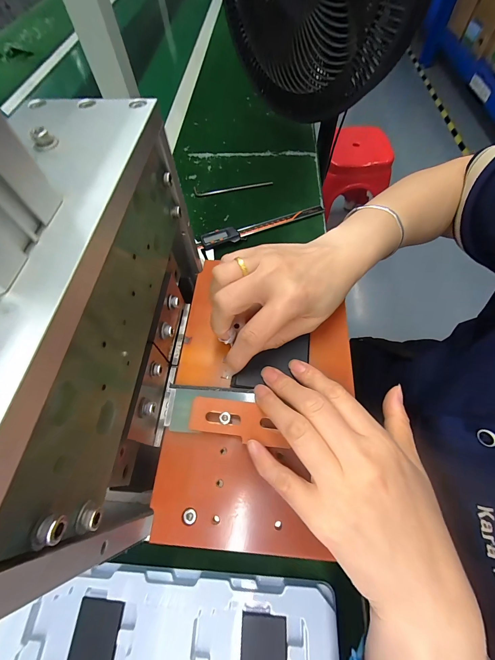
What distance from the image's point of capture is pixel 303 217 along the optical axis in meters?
0.451

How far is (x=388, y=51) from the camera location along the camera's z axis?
37.4 centimetres

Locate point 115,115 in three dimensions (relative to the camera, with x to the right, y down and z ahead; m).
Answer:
(-0.074, -0.120, 0.151)

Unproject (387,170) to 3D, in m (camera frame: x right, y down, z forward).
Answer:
(0.537, -0.612, 1.030)

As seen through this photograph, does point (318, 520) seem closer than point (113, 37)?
Yes

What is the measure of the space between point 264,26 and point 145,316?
22.65 inches

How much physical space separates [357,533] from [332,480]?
0.026 metres

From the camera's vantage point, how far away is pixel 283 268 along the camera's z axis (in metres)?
0.185

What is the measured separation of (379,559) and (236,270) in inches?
7.12

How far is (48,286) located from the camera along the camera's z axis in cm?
10.2

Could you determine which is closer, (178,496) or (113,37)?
(178,496)

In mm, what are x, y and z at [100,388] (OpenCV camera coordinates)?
(-65, 26, 120)

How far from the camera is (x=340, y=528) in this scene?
0.141m

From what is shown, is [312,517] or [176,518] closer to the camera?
[312,517]

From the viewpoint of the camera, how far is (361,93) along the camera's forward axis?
0.425 meters

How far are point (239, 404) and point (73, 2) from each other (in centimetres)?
47.6

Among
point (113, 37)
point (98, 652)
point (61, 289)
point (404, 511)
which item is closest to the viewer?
point (61, 289)

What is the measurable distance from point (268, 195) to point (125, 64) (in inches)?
10.27

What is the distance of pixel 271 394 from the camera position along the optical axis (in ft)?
0.614

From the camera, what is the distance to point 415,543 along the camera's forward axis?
138 millimetres

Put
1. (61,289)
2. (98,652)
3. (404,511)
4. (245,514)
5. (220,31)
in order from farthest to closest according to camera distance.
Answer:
(220,31), (98,652), (245,514), (404,511), (61,289)

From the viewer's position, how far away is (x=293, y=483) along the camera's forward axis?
155 millimetres

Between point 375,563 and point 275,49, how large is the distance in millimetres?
671
